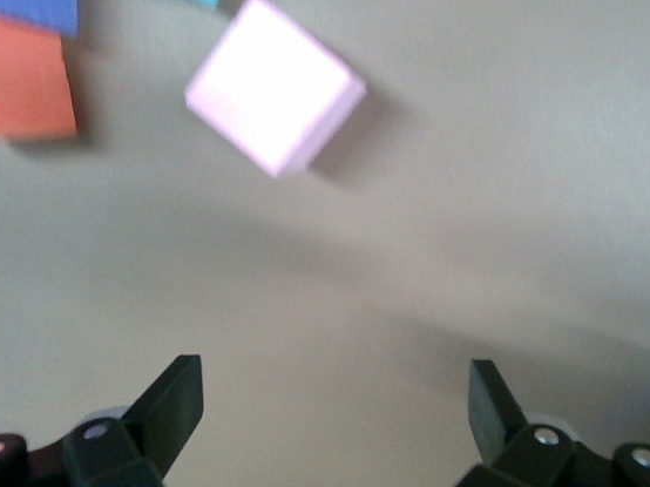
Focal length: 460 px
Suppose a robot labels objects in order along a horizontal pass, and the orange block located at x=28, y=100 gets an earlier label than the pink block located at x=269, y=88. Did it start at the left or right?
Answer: left
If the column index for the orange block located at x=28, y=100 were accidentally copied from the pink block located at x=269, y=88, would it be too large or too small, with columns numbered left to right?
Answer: too large
